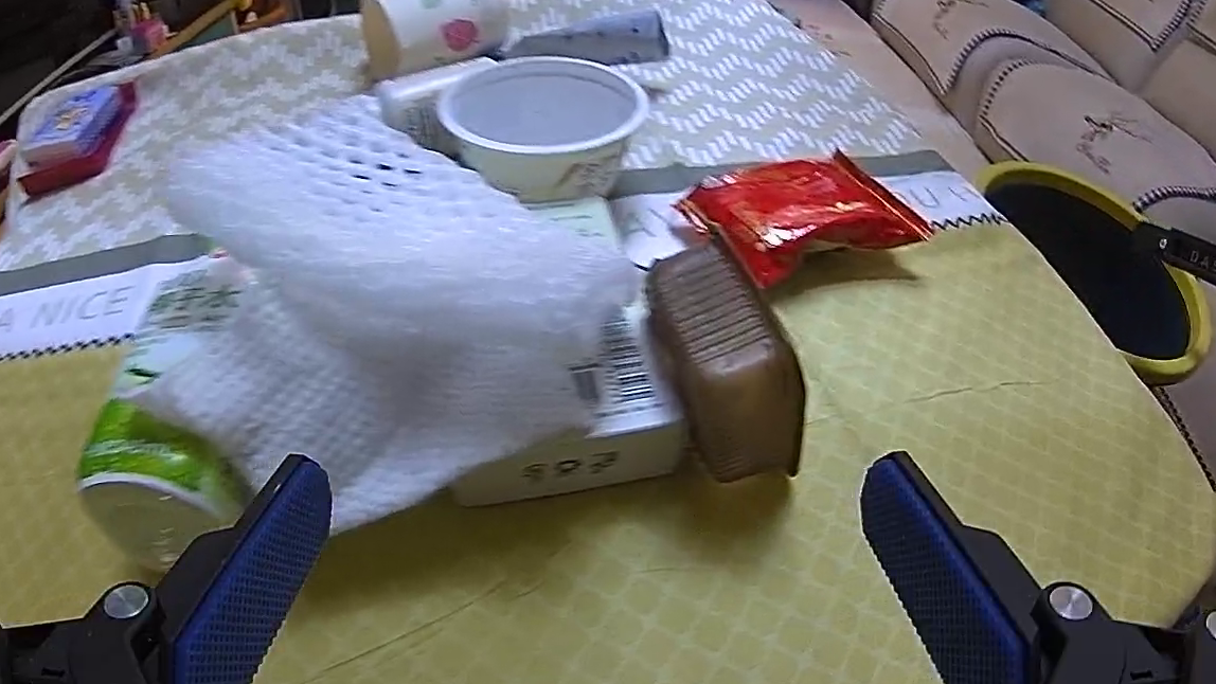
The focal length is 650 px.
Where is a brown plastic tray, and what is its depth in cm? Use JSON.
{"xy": [736, 369], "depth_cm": 16.9}
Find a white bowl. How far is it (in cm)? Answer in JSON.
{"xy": [541, 129], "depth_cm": 30.3}
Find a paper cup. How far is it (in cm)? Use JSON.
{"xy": [412, 29], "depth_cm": 36.9}
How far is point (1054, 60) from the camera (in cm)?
128.6
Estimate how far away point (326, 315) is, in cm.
16.4
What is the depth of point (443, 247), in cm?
18.1
